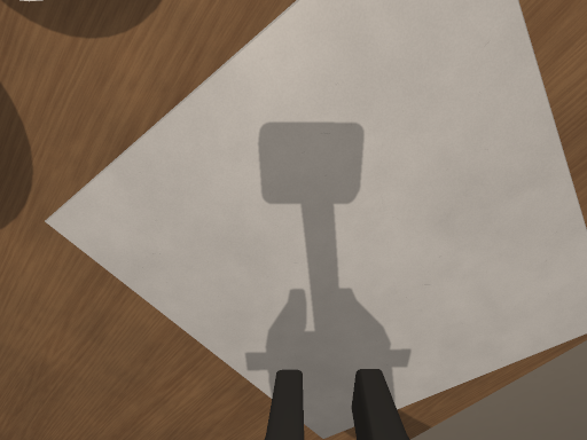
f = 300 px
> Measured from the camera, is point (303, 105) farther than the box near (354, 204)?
No
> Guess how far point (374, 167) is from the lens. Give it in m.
About 0.140 m from the camera.
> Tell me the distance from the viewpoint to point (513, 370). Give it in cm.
Roughly 28.1 cm.
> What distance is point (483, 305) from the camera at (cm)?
Around 18.2 cm.
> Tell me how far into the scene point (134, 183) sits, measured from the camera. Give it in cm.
14.1 cm from the camera.
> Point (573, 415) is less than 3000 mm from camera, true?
Yes
